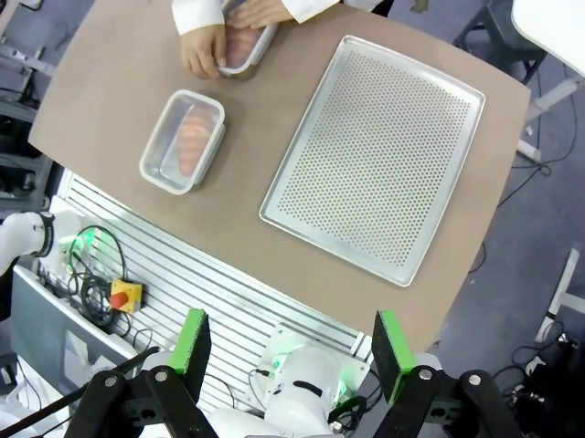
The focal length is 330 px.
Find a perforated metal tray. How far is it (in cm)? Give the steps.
Location: (364, 182)
Endpoints: (301, 122), (451, 193)
Size in the image = sqrt((451 - 301)^2 + (193 - 122)^2) = 166 px
Real size ≈ 30.9 cm
Depth = focal length * real size / size in the image = 330 * 30.9 / 166 = 61.4 cm
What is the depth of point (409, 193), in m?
0.57
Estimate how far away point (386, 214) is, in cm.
58.2
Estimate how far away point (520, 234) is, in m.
1.34
